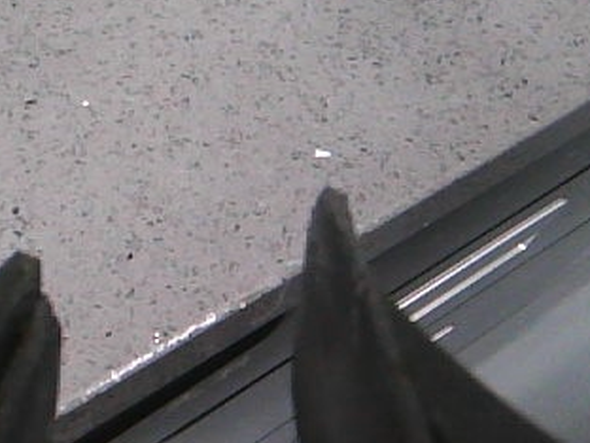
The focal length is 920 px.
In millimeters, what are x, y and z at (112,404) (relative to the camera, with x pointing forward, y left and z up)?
(288, 56, -55)

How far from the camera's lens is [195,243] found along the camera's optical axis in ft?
0.975

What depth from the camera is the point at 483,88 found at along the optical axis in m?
0.342

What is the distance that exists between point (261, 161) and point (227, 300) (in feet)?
0.167

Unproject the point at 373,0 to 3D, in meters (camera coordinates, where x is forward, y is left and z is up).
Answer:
(0.353, -0.030, 0.084)

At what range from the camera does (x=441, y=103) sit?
0.336 meters

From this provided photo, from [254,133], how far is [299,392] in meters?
0.200

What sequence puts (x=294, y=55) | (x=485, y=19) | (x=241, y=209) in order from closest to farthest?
(x=241, y=209) < (x=294, y=55) < (x=485, y=19)

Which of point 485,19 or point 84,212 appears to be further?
point 485,19

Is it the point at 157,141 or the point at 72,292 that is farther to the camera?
the point at 157,141

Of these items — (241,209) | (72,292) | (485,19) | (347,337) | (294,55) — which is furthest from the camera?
(485,19)

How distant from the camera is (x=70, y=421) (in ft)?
0.900

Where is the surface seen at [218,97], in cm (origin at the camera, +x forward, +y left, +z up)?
(32.2, 2.7, 4.3)

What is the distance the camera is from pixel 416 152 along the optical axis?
0.325 metres

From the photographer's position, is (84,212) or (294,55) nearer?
(84,212)

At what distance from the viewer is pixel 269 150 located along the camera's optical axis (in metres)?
0.316

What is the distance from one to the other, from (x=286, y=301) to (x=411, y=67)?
0.323ft

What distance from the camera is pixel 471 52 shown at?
34.9cm

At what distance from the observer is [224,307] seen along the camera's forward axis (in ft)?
0.950

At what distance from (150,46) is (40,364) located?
0.774ft

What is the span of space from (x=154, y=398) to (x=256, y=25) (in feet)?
0.450

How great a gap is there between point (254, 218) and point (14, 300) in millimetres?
204

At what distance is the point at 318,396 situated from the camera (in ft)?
0.383
